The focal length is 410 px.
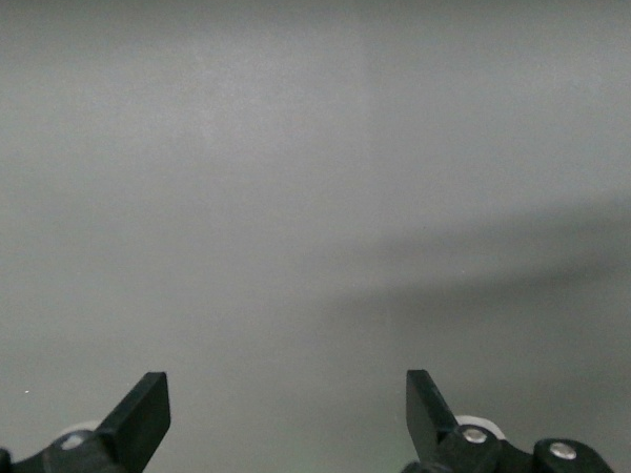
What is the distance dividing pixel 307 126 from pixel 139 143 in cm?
22.8

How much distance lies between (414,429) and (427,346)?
48.8 cm

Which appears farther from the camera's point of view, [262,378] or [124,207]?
[262,378]

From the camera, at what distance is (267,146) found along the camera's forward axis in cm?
54.5

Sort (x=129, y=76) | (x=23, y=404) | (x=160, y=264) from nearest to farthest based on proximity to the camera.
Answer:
(x=129, y=76) < (x=160, y=264) < (x=23, y=404)

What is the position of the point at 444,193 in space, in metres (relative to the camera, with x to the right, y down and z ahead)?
(0.174, -0.057, 0.552)

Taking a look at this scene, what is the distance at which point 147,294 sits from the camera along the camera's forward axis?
0.590 metres

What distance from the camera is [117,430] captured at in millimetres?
113

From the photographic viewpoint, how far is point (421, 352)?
59.7 cm

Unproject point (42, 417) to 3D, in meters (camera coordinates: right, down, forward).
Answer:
(-0.432, 0.287, 0.633)

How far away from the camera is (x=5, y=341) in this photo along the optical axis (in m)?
0.609

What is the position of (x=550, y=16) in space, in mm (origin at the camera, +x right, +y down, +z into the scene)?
(292, -273, 507)

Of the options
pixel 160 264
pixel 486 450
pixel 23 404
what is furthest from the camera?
pixel 23 404

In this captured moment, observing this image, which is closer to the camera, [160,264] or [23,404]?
[160,264]

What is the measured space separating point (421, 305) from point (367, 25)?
1.247 ft

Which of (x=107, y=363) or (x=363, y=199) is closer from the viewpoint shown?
(x=363, y=199)

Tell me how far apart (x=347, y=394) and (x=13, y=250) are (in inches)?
21.01

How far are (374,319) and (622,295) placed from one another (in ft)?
1.154

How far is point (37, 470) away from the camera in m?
0.101

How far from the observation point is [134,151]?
551 mm

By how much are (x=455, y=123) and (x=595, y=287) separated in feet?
1.014

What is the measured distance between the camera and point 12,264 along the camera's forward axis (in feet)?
1.921

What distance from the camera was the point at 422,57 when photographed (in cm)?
51.9
